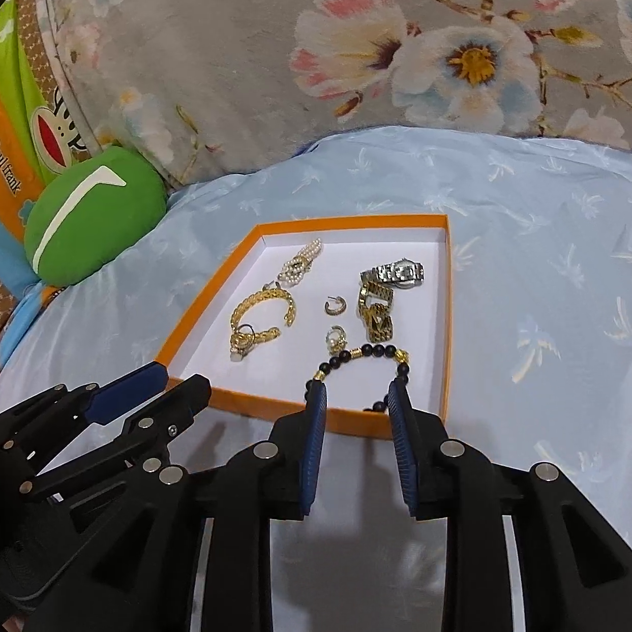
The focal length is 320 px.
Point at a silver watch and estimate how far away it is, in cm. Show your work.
Location: (395, 274)
Endpoints: (361, 274), (424, 274)
Span in pixels = 424 − 361 = 63 px
True span ≈ 5.3 cm
Distance from the camera = focal length × true span ÷ span in pixels = 320 × 5.3 ÷ 63 = 26.9 cm
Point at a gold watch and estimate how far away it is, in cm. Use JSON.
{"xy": [378, 317], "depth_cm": 22.9}
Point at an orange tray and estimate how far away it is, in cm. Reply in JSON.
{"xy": [449, 302], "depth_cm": 20.6}
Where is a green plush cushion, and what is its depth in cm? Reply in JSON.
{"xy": [95, 215], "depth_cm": 43.1}
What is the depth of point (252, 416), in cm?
19.4
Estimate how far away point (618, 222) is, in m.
0.24
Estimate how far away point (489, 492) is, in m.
0.06
